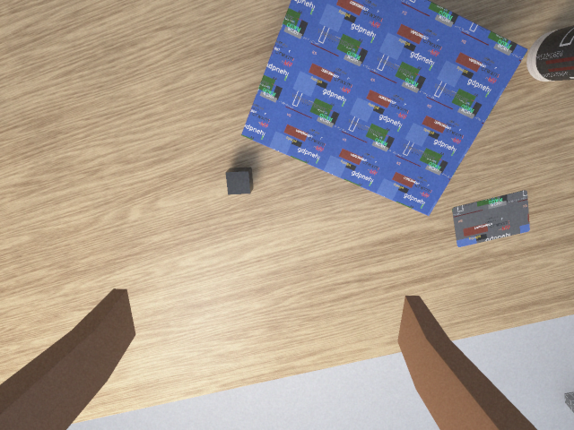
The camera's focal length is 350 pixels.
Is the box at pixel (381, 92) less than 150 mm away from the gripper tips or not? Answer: No
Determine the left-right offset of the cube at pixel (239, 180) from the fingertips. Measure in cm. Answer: 5.1 cm to the left
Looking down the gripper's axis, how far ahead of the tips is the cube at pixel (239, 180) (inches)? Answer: 10.4 in
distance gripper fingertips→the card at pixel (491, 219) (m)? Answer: 0.383 m
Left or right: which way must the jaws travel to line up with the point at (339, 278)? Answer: Right
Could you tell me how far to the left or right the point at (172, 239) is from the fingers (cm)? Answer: 14.5 cm to the left
